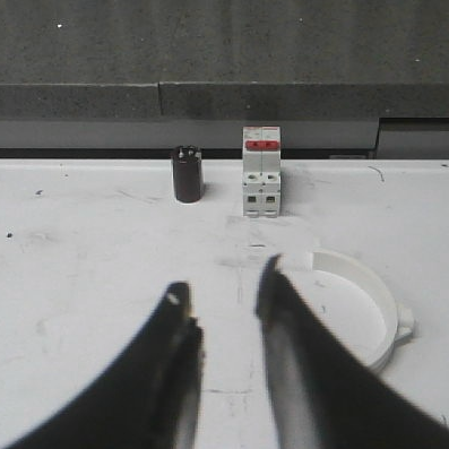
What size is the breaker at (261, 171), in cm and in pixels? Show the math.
Actual size ≈ 8.4 cm
Edge pixels: (261, 127), (261, 215)
Size in pixels = 215 - 127 = 88 px
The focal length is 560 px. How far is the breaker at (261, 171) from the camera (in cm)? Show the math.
Depth = focal length × actual size / size in pixels = 560 × 8.4 / 88 = 53.5 cm
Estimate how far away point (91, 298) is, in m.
0.461
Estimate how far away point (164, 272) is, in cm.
48.1
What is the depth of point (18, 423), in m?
0.375
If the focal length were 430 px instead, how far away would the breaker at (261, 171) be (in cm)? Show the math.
Depth = focal length × actual size / size in pixels = 430 × 8.4 / 88 = 41.0 cm
